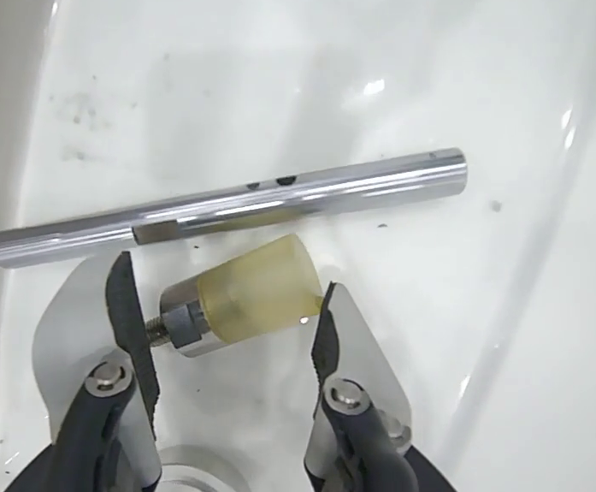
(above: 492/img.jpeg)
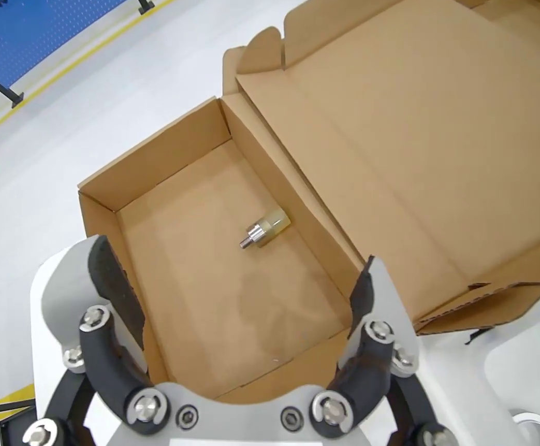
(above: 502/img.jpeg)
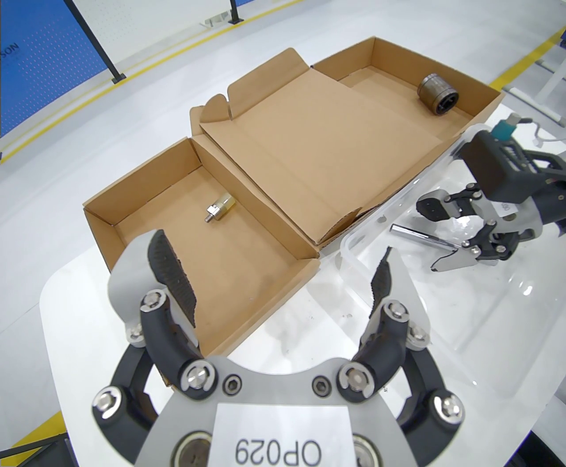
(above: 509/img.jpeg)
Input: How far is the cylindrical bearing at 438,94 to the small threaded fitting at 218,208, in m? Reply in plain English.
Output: Measured in 3D, the distance from the cylindrical bearing at 438,94 to the small threaded fitting at 218,208 is 0.486m.
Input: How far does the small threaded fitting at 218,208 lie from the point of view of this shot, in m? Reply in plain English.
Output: The small threaded fitting at 218,208 is at a depth of 0.353m.
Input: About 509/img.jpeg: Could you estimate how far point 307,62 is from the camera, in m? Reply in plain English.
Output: The estimated depth of point 307,62 from the camera is 1.759m.
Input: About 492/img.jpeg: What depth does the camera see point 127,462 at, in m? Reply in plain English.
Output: Point 127,462 sits 0.078m from the camera.
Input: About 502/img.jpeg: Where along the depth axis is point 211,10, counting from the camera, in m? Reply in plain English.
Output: The scene depth at point 211,10 is 1.795m.
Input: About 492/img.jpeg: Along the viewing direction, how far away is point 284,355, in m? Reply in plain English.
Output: From the lens, point 284,355 is about 0.141m away.
